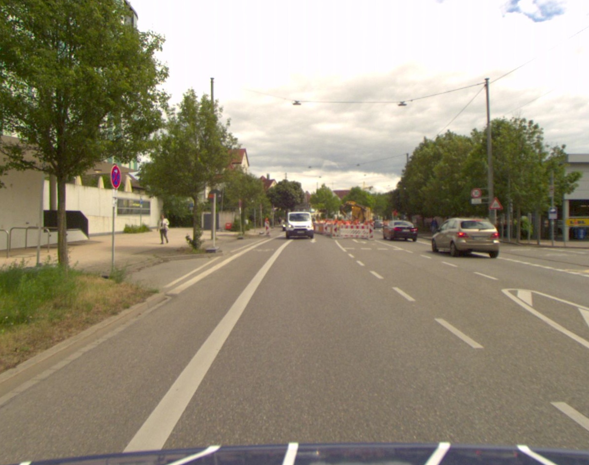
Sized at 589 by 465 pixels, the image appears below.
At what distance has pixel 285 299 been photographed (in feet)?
29.8

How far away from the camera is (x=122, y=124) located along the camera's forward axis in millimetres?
8571

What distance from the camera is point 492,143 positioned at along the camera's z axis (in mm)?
27432

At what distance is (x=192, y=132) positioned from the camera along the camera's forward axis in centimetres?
1714

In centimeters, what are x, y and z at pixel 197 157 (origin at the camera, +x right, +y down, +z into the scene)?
(-414, -324, 1911)

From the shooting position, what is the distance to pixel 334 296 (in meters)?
9.20

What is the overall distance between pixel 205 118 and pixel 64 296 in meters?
13.4

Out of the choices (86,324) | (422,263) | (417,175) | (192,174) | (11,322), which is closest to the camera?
(11,322)

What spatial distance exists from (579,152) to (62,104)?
37.5m

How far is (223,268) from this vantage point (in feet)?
49.1

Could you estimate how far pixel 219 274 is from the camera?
13.4 metres

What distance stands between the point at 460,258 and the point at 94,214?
25374 mm

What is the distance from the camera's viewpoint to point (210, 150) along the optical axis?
1845 cm

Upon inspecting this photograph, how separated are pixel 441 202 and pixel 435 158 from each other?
24.6 ft

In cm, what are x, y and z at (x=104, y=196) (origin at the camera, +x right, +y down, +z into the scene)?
(-1427, -275, 3356)

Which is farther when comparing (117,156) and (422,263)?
(422,263)

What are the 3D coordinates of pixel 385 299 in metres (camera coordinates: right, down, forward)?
(1.77, 1.28, 8.63)

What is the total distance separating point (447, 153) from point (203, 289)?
3300cm

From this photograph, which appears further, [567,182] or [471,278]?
[567,182]

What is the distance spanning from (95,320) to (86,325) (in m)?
0.35

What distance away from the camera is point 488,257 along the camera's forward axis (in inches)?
725

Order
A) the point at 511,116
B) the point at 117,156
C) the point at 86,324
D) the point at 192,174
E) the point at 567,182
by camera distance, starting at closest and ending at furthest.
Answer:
1. the point at 86,324
2. the point at 117,156
3. the point at 192,174
4. the point at 567,182
5. the point at 511,116

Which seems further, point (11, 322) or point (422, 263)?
point (422, 263)
